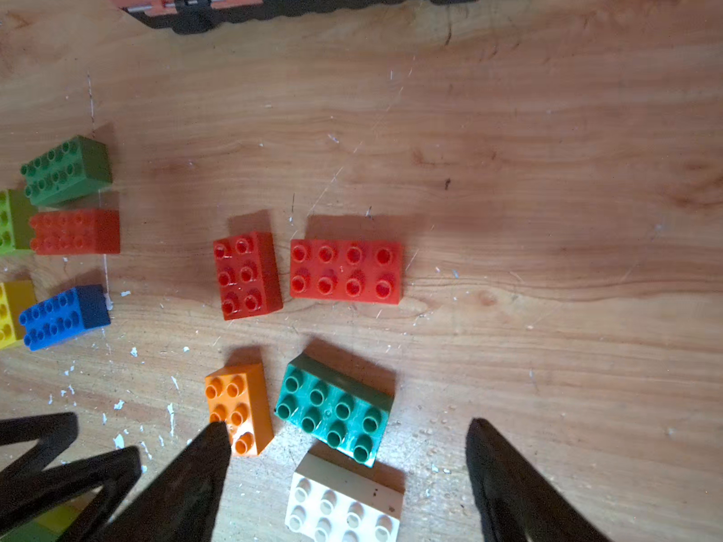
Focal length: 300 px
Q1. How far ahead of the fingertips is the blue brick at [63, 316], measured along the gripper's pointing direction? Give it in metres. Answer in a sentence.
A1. In the gripper's forward direction, the gap from the tips to the blue brick at [63, 316] measures 0.130 m.

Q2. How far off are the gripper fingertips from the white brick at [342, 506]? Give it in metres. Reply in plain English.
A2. Distance from the fingertips to the white brick at [342, 506]: 0.108 m.

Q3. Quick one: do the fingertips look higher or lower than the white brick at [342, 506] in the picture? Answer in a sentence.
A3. In the picture, the fingertips appear higher than the white brick at [342, 506].

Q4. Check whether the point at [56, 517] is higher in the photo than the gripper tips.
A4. No.

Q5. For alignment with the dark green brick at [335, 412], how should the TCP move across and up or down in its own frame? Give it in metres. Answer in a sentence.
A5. To line the gripper up with the dark green brick at [335, 412] in its own frame, it should move 0.009 m left and 0.054 m down.

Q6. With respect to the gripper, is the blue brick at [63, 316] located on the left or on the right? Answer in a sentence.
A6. The lateral correction needed for the blue brick at [63, 316] is to the left.

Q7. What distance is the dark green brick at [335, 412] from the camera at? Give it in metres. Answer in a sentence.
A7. The dark green brick at [335, 412] appears at a camera distance of 0.167 m.

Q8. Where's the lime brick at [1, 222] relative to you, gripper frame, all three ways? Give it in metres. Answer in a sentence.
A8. Measured from the fingertips in the gripper frame, the lime brick at [1, 222] lies 0.289 m left, 0.005 m up and 0.173 m forward.

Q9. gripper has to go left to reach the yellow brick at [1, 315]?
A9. Yes

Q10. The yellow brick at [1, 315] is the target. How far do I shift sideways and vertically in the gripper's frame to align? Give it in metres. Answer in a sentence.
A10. In the gripper's own frame, pointing the fingers straight at the yellow brick at [1, 315] calls for a shift of 0.298 m left and 0.063 m down.

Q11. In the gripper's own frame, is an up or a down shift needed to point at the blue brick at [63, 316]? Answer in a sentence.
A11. In the gripper's own frame, the vertical direction toward the blue brick at [63, 316] is down.

